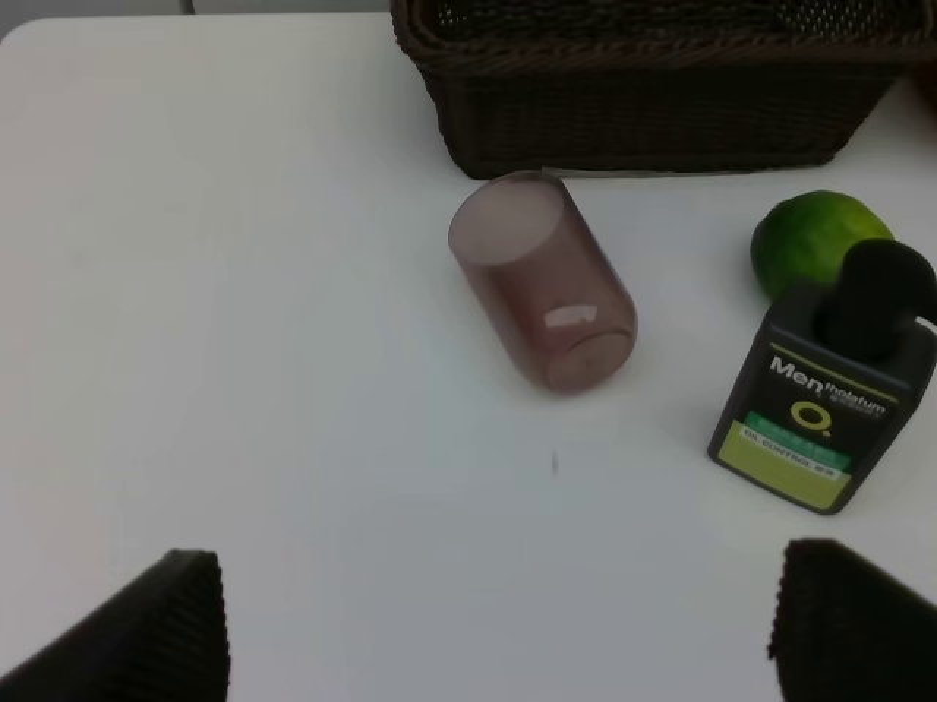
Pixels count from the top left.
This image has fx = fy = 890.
Measured from the gripper's fingertips, the closer of the mauve cup and the dark brown basket @ (684,87) is the mauve cup.
Of the dark green bottle and the green fruit @ (805,237), the object farther from the gripper's fingertips is the green fruit.
